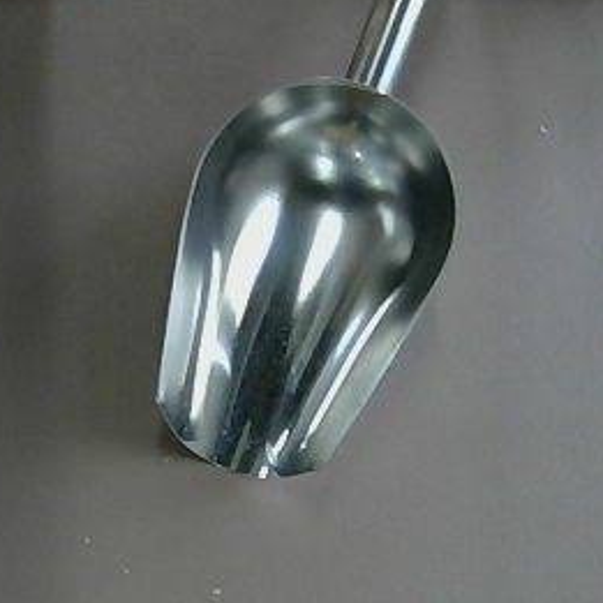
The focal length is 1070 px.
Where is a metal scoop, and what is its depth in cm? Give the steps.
Position in the image: (317, 225)
Edge pixels: (248, 109), (453, 216)
Apparent size = sqrt((453 - 248)^2 + (216 - 109)^2) = 231 px
Physical size ≈ 8.4 cm
Distance = focal length * physical size / apparent size = 1070 * 8.4 / 231 = 38.9 cm
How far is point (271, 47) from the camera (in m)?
0.438
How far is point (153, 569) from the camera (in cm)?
40.9
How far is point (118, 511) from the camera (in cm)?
41.1
